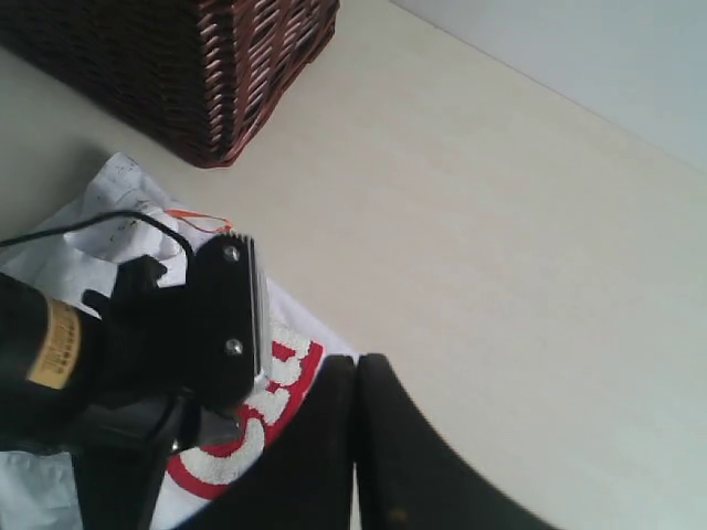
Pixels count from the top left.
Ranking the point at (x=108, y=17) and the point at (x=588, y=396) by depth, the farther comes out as the point at (x=588, y=396).
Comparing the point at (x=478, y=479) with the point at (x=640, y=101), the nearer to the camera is the point at (x=478, y=479).
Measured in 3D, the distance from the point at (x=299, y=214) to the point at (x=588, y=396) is 0.312 metres.
